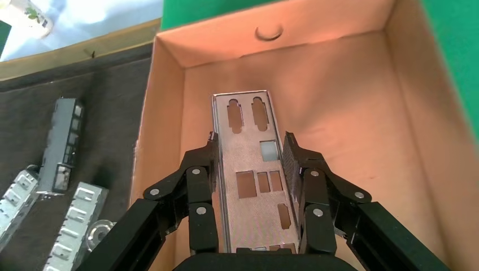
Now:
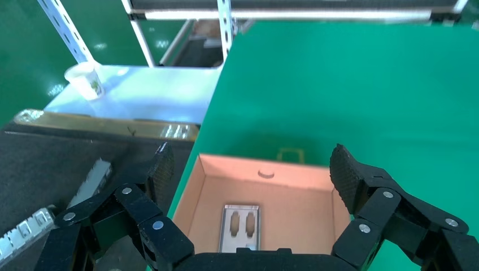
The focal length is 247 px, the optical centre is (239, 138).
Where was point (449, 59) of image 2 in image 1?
out of view
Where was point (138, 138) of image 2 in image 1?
[99, 59]
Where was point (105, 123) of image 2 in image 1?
[59, 55]
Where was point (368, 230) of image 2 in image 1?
on the gripper
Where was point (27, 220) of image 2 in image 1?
[11, 187]
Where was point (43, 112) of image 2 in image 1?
out of view
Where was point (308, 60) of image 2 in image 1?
out of view
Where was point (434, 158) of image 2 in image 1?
out of view
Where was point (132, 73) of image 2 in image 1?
out of view
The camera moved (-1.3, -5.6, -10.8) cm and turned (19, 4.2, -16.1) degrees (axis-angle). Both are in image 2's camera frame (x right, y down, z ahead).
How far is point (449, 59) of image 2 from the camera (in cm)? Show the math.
Same point in image 1: out of view, so can't triangulate
Estimated depth ≈ 49.3 cm
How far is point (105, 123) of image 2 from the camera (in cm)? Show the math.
Same point in image 1: (59, 55)
Lens distortion: small
Without the rotation = (59, 55) rotated by (-19, -4.2, 16.1) degrees = (65, 90)
Parallax in x = 65 - 105 = -40 px
Pixels from centre = 65 - 239 = -174 px
Depth = (focal length * move right - pixels from centre * move ahead) / parallax = (247 * (-1.3) - (-174) * (-10.8)) / (-40) = (-321.1 - 1879.2) / (-40) = -2200.3 / (-40) = 55.0 cm
